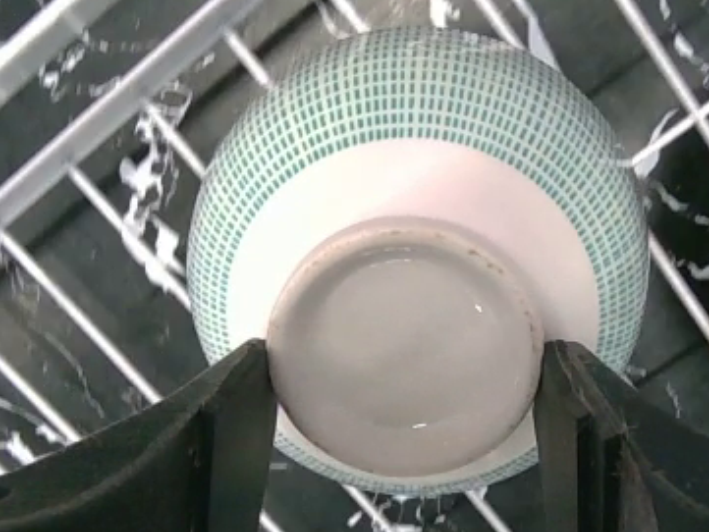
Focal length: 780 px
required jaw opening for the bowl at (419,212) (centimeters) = 9
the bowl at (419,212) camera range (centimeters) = 14
